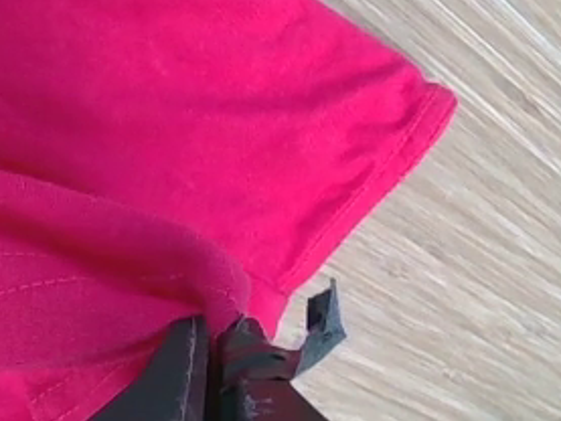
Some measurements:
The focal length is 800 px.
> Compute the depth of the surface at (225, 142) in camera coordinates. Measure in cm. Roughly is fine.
approx. 25 cm
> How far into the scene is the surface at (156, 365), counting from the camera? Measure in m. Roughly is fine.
approx. 0.11 m
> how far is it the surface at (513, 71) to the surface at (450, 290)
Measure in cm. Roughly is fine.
approx. 9 cm
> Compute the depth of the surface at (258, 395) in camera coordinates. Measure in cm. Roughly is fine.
approx. 10 cm
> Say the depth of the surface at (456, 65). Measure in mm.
approx. 297 mm
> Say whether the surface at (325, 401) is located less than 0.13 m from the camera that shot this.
no
